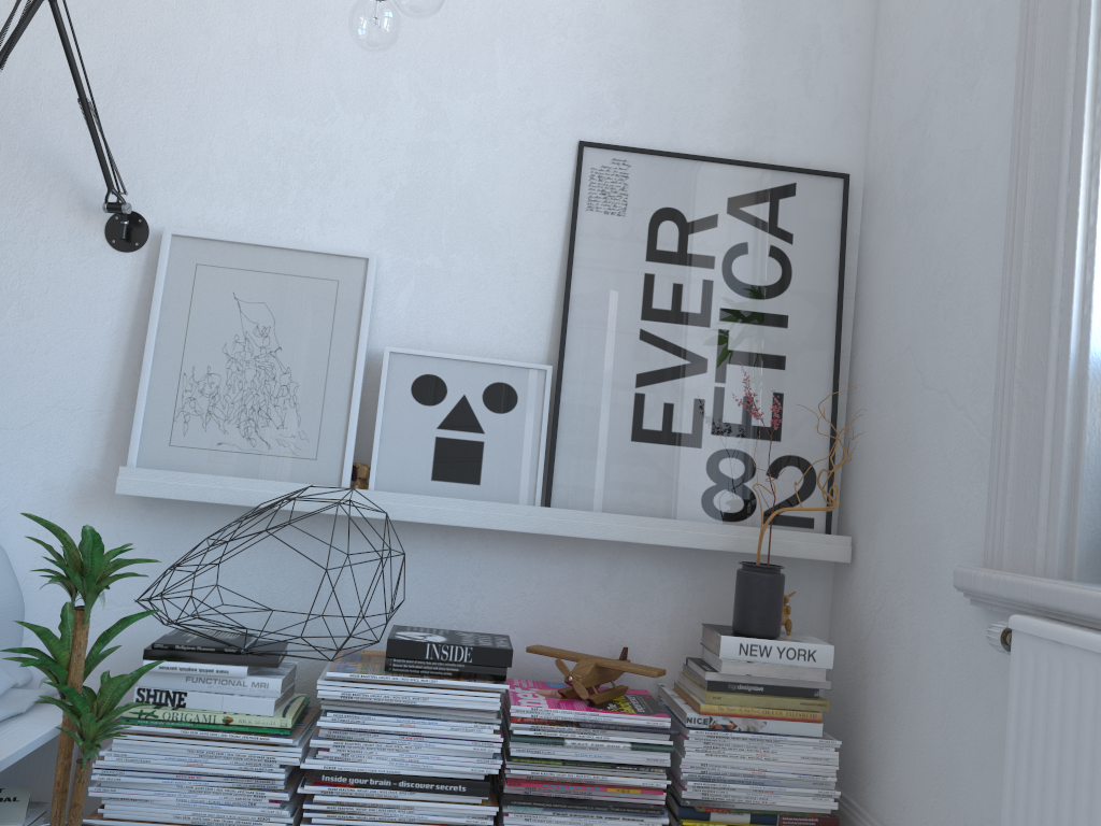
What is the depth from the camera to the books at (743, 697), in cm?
195.8
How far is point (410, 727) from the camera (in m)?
1.86
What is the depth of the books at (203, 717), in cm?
182.3
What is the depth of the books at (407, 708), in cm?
186.5
